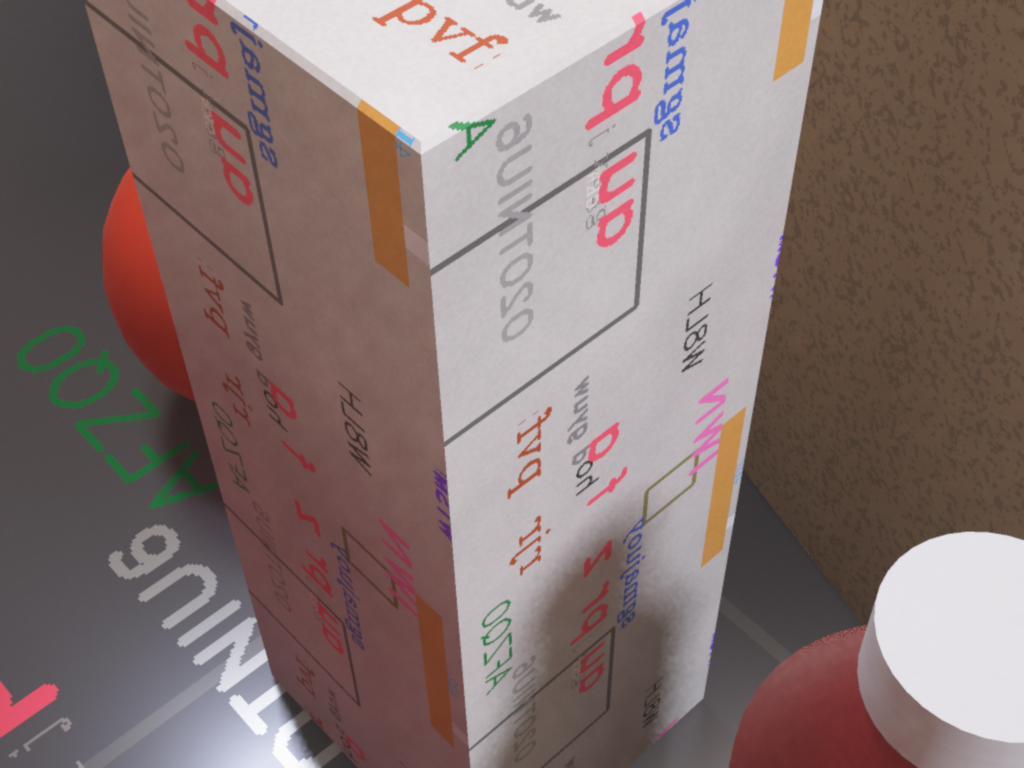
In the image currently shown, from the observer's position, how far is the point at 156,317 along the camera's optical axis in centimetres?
35.0

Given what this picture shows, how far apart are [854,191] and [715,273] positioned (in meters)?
0.080

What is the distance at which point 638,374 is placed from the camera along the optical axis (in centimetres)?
22.0

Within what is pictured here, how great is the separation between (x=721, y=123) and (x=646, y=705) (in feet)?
0.514

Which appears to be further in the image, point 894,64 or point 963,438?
point 963,438

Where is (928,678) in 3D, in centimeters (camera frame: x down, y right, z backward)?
(3.6, 5.0, -17.8)

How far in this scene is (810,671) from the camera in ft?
0.700

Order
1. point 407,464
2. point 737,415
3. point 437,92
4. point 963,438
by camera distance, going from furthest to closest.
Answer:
1. point 963,438
2. point 737,415
3. point 407,464
4. point 437,92

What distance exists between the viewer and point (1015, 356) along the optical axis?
25.8 centimetres

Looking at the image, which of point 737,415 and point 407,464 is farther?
point 737,415

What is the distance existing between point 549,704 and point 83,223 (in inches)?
9.77

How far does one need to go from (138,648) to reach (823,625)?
0.164 m

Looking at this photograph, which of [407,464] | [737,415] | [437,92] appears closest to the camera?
[437,92]

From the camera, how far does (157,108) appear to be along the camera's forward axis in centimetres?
20.4

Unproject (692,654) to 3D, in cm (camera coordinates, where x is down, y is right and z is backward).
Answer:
(5.8, 3.9, -31.5)

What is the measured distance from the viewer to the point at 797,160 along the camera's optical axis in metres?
0.301

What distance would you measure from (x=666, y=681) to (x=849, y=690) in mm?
117

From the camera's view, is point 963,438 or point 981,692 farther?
point 963,438

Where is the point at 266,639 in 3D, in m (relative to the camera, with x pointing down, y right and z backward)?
(0.057, -0.055, -0.329)

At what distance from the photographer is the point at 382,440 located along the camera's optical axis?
207 mm

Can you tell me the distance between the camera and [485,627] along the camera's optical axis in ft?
0.763

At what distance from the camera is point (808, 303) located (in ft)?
1.045

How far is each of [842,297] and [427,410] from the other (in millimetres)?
142
